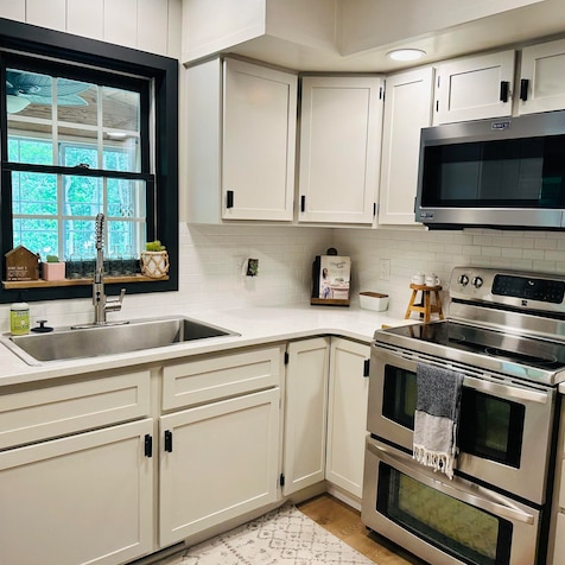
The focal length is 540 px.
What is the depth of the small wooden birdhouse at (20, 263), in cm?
229.7
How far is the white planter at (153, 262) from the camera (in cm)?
265.0
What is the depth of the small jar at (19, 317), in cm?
218.8
